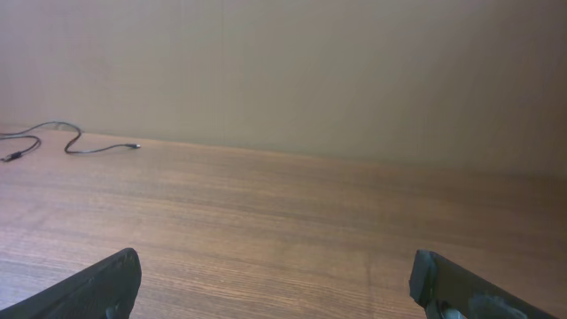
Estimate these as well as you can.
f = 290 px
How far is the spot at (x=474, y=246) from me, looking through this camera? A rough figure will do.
Approximately 39 cm.

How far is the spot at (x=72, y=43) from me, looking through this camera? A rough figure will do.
Approximately 62 cm.

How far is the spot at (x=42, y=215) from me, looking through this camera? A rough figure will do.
Approximately 40 cm.

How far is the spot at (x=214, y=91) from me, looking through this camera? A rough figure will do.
Approximately 62 cm.

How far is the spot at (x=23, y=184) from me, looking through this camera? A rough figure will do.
Approximately 48 cm.

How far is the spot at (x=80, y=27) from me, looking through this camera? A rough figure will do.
Approximately 61 cm.

